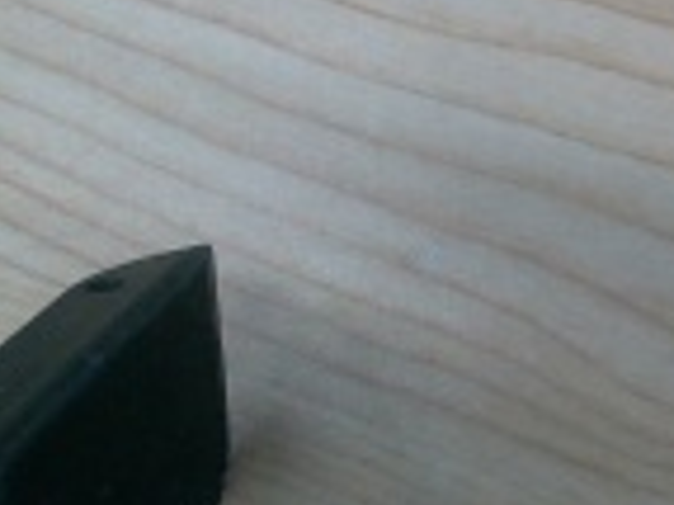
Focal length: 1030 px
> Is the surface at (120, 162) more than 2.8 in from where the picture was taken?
yes
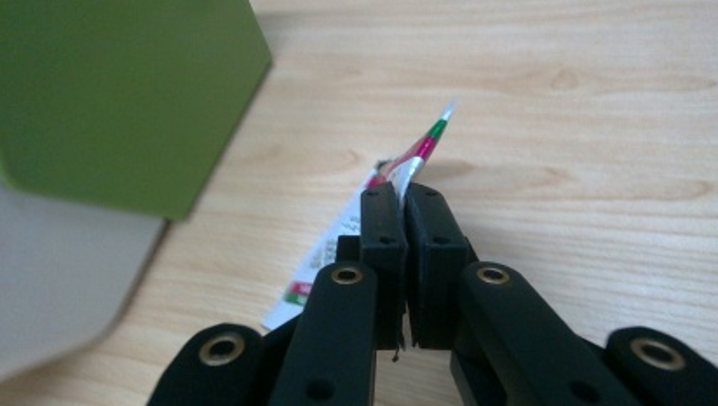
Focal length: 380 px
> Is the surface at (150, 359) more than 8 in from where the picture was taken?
no
